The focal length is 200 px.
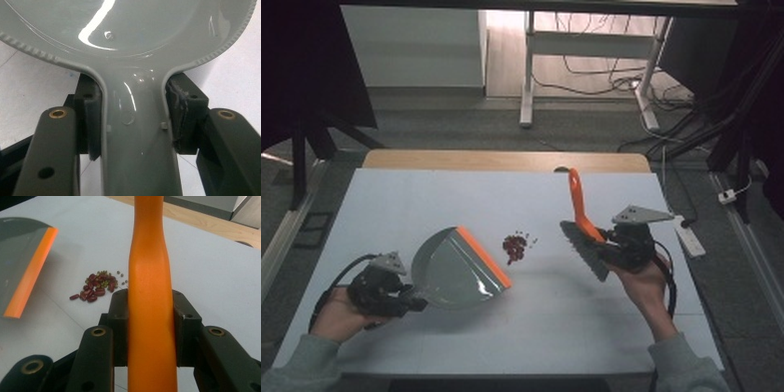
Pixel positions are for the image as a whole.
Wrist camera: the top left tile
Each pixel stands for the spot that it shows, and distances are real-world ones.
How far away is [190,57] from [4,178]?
0.10m

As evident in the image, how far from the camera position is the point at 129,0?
12.4cm

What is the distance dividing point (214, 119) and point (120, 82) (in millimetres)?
44

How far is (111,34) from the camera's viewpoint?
4.58 inches

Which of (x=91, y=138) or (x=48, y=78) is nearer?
(x=91, y=138)

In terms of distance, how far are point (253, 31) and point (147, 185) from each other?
19.2cm

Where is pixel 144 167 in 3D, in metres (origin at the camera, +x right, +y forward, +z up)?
(0.006, 0.082, -0.028)

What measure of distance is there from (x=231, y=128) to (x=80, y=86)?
0.06m

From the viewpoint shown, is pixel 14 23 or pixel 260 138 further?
pixel 14 23

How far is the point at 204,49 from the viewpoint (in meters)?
0.11

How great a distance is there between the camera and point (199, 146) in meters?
0.08

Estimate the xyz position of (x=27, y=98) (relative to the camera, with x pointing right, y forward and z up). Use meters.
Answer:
(-0.073, 0.139, 0.000)

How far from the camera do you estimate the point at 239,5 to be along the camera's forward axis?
4.80 inches

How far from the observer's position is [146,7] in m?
0.13

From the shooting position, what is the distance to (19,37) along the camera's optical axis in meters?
0.08

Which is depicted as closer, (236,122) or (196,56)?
(236,122)

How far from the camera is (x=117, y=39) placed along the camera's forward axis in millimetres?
117
